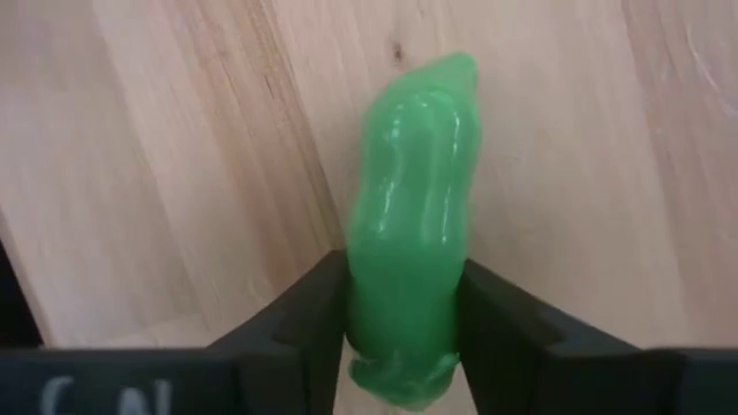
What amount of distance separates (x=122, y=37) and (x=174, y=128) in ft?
0.081

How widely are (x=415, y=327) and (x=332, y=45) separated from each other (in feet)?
0.233

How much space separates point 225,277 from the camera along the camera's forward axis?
9.8cm

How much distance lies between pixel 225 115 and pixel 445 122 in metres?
0.055

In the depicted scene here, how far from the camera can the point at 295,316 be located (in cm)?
6.4

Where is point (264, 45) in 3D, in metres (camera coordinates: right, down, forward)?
(-0.026, -0.039, 0.092)

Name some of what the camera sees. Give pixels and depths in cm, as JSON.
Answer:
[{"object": "green pepper", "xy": [411, 277], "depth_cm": 8.2}]

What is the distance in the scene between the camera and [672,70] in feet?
0.320

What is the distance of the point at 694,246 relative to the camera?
10.3 cm

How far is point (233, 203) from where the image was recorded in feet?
0.316

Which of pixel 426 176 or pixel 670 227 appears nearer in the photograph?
pixel 426 176

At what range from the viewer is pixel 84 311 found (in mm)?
98

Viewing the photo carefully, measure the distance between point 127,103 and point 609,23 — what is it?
124 millimetres

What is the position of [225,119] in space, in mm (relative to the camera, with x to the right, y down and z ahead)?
(-36, -21, 94)

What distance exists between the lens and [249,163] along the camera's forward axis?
95 mm

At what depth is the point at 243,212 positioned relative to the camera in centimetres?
9.7
